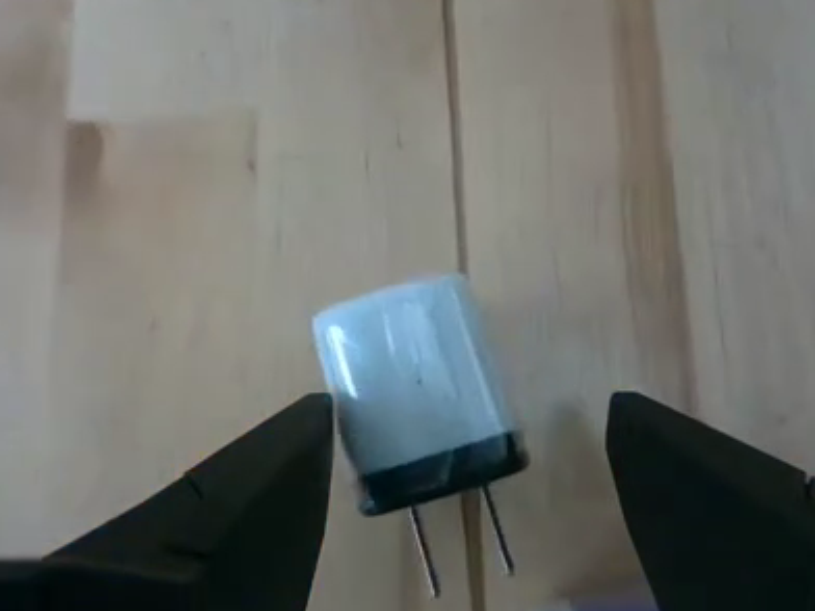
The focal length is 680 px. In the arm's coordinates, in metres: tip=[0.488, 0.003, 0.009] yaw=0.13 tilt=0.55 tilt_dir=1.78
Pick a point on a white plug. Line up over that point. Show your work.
White plug: at (412, 402)
Spot straight below the gripper: (475, 416)
Error right in the picture ≈ -0.010 m
Error up in the picture ≈ 0.002 m
Picture right, in the arm's axes = (cos(yaw), sin(yaw)) = (cos(0.13), sin(0.13)) = (0.992, 0.130)
Picture up, in the arm's axes = (-sin(yaw), cos(yaw)) = (-0.130, 0.992)
Move = error right · picture right + error up · picture up = -0.010 · (0.992, 0.130) + 0.002 · (-0.130, 0.992) = (-0.010, 0.001) m
New position = tip + move = (0.488, 0.003) + (-0.010, 0.001) = (0.478, 0.004) m
Length of the move = √((-0.010)² + 0.001²) = 0.010 m
Lined up already (within 0.02 m)? 0.010 < 0.02, so yes
